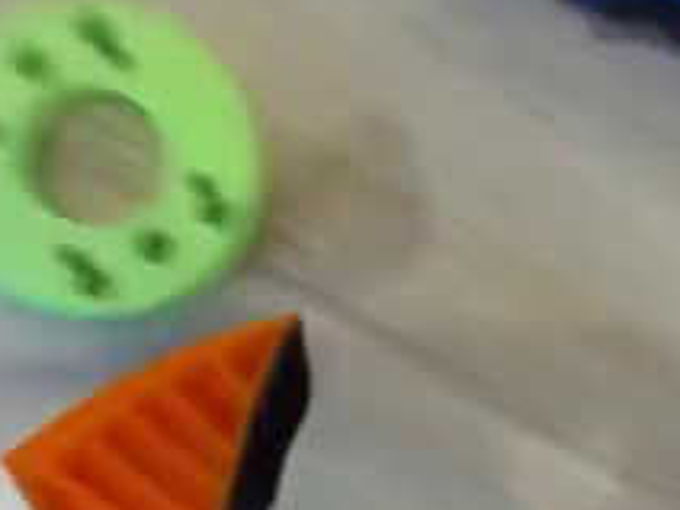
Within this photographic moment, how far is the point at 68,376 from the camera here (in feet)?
1.180

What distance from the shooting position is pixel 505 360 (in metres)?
0.374

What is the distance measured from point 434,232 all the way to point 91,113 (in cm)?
10.6

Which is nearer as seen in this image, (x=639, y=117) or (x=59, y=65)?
(x=59, y=65)

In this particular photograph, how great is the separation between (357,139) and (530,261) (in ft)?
0.221

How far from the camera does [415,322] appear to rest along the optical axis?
0.372 meters

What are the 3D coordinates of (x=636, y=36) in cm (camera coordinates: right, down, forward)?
(9.9, -7.4, 38.5)

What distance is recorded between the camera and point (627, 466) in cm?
37.7

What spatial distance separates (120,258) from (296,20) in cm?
9.1

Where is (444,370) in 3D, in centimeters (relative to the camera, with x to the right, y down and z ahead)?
(3.3, 3.7, 37.2)

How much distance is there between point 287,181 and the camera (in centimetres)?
36.9

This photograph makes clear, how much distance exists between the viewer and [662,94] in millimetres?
385

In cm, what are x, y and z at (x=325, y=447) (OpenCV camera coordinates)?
(-0.4, 5.9, 36.7)

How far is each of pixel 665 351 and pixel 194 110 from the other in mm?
169

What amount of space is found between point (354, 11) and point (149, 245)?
97 millimetres

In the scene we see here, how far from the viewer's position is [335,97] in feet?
1.219

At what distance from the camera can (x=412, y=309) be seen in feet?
1.219

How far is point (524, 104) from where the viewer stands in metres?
0.379

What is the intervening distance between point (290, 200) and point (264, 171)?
0.011 meters
